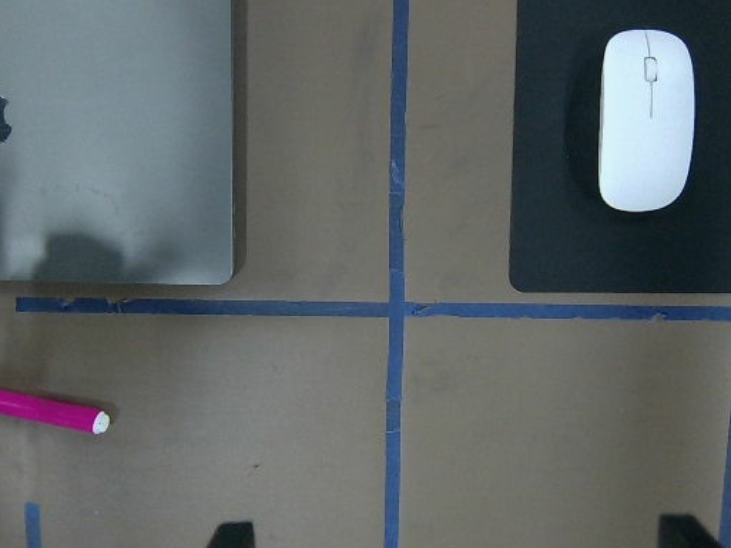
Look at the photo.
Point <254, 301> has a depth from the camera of 17.5 in.
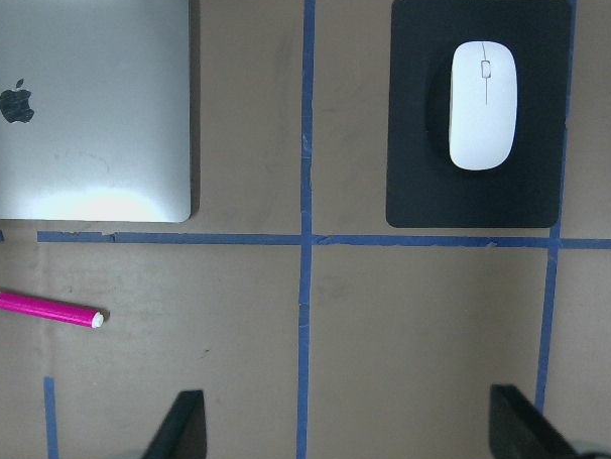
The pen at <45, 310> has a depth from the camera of 17.2 in.
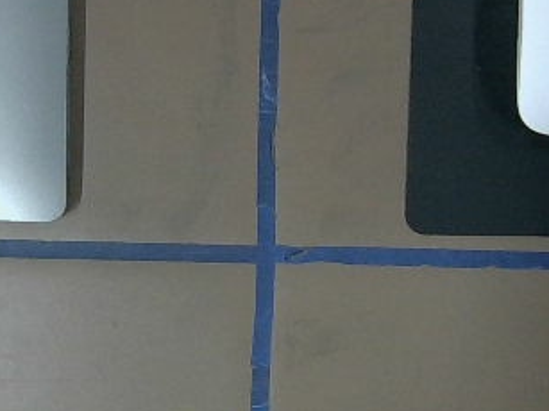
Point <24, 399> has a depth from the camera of 17.9 in.
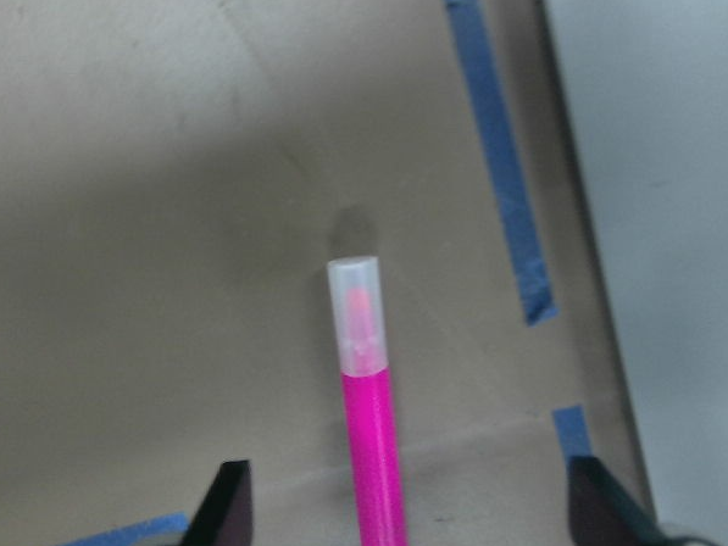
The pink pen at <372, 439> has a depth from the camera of 7.1 in.
